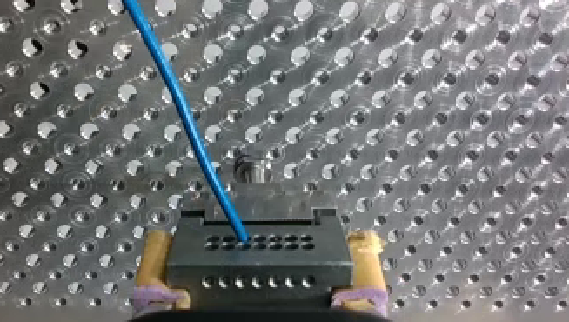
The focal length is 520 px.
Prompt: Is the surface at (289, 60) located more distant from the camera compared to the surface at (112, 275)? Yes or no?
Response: no

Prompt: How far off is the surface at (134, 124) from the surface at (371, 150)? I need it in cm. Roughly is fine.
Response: ~12 centimetres

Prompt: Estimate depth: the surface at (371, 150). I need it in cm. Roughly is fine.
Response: ~27 centimetres

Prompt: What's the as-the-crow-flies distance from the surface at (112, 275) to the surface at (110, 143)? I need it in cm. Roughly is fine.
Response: ~8 centimetres

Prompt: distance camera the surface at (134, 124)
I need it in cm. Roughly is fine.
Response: ~25 centimetres

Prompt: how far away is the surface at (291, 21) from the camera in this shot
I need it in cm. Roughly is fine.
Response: ~23 centimetres

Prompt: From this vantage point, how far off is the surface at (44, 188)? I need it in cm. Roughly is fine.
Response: ~26 centimetres

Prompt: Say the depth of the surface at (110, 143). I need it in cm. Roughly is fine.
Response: ~25 centimetres

